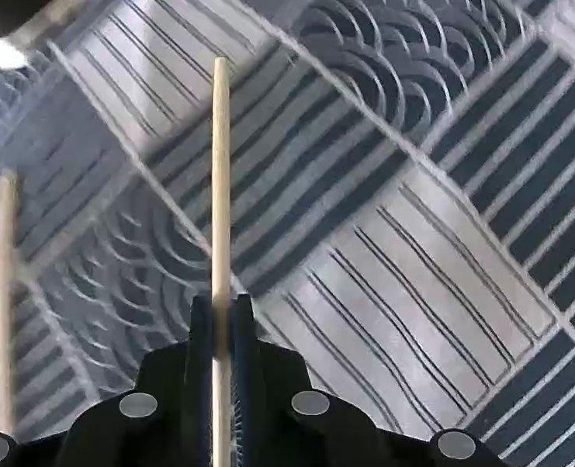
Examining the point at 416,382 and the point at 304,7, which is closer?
the point at 416,382

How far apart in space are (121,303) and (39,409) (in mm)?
64

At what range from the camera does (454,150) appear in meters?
0.152

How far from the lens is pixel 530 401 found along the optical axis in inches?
5.26

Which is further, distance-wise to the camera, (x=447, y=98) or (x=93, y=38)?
(x=93, y=38)

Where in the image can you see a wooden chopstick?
(222,182)

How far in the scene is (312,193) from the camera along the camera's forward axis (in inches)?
6.36

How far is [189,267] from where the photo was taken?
0.168m

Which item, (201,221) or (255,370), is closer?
(255,370)

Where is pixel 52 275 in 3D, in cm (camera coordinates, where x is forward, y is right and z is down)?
(18.2, -9.7, 1.9)

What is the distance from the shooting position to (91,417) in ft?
0.239

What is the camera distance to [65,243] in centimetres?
18.3

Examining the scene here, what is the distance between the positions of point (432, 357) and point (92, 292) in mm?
127

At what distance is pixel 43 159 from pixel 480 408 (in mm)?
201

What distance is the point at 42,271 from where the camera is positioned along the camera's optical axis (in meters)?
0.184

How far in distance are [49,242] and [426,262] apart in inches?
5.88

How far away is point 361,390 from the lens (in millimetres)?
147

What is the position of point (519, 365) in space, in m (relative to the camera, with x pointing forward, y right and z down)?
(0.136, 0.075, 0.043)
